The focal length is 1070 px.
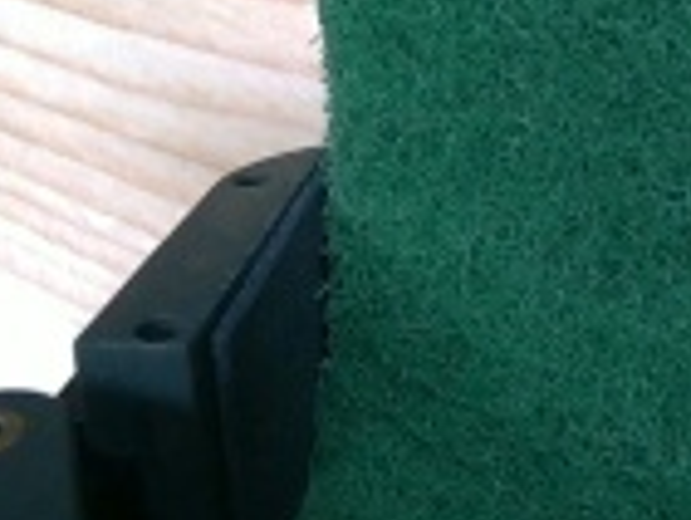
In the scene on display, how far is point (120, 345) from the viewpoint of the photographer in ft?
0.233

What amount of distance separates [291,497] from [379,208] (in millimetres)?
23

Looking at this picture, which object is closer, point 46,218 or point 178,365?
point 178,365

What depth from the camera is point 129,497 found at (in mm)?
75

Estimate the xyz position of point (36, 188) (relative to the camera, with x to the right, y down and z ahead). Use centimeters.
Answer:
(-4.9, -1.2, 18.9)

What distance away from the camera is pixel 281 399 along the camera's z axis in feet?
0.269

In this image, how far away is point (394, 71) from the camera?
85 millimetres

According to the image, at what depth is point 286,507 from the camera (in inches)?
3.36

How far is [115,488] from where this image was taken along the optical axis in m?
0.074

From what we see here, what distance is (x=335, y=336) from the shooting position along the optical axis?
9.0 cm

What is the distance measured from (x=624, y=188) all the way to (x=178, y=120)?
11.7 centimetres

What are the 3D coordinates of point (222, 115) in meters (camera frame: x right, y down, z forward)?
(-0.019, -0.024, 0.183)

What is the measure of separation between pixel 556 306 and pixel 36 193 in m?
0.127

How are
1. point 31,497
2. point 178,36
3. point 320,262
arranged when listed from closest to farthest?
point 31,497, point 320,262, point 178,36

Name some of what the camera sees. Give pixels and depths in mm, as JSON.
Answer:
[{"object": "green scouring sponge", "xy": [678, 262], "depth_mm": 78}]

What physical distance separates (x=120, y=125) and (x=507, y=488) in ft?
0.400

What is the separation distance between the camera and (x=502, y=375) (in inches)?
3.24
